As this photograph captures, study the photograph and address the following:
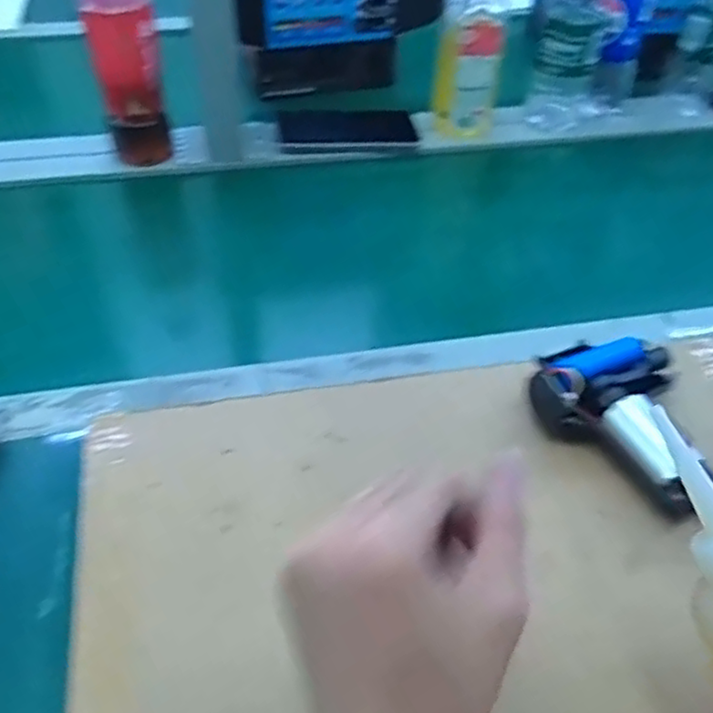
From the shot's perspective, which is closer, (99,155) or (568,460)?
(568,460)

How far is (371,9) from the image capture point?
820 mm

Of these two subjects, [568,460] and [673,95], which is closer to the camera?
[568,460]

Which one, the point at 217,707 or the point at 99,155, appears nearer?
the point at 217,707

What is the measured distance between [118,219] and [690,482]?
65.0 cm

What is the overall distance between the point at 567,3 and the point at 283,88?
0.342 m

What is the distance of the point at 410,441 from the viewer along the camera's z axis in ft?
1.451

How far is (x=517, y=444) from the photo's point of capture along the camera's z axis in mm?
449

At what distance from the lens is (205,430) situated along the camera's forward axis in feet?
1.486

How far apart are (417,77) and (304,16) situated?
0.167 meters

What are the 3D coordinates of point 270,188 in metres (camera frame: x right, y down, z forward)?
(-0.100, -0.190, 0.782)

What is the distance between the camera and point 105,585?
0.371 metres

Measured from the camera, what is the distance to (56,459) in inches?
17.21

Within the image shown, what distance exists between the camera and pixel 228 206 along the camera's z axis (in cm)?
78.6

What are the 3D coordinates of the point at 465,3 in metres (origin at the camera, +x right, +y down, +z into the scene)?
(0.111, -0.363, 0.722)

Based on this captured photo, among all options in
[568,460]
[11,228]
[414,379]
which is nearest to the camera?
[568,460]

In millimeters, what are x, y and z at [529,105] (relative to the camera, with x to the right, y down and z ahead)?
(201, -293, 817)

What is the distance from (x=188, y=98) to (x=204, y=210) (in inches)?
4.87

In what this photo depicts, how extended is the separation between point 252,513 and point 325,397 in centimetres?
11.4

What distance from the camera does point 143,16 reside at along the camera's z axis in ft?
2.083

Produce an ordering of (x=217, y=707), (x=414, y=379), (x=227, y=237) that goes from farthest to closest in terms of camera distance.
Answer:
(x=227, y=237)
(x=414, y=379)
(x=217, y=707)

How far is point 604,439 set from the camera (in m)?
0.443

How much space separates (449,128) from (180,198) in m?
0.313
